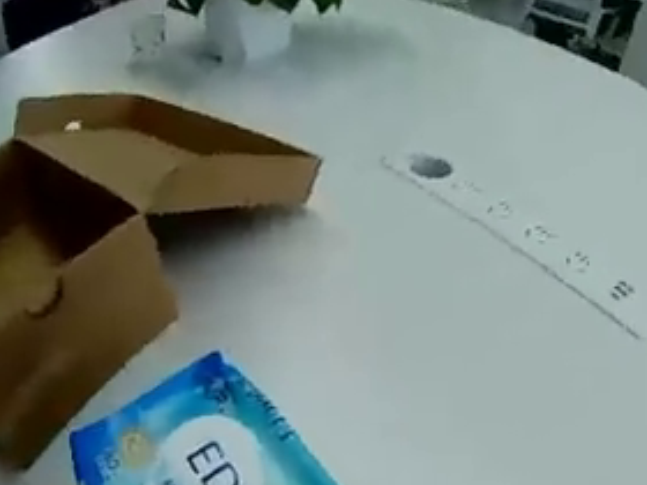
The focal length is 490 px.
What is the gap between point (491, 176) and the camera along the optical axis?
0.458 meters

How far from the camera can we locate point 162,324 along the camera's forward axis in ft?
1.071

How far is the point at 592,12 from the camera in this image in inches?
99.63

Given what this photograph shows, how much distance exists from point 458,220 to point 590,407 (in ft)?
0.639

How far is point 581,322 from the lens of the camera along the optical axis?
12.29 inches

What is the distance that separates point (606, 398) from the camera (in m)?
0.262

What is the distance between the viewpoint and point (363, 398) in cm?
27.6

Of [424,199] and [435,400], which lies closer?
[435,400]

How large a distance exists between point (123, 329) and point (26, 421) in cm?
8.7

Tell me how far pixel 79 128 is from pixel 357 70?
0.386 meters

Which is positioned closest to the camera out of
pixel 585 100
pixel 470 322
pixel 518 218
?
pixel 470 322

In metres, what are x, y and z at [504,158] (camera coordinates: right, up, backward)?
(0.184, 0.096, -0.489)

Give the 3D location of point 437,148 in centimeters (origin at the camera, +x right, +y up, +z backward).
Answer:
(11.4, 10.1, -49.9)

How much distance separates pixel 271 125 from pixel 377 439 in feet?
1.311

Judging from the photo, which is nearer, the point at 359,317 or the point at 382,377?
the point at 382,377

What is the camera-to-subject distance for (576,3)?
101.51 inches

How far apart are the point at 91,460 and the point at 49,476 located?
7.5cm

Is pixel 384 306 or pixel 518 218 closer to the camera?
pixel 384 306

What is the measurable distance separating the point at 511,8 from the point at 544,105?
3822 mm

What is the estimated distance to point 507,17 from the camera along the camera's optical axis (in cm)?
359.7

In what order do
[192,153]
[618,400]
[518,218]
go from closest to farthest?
[618,400], [518,218], [192,153]

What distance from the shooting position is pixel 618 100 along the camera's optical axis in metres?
0.673

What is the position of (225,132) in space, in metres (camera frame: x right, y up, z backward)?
(-0.096, 0.109, -0.459)
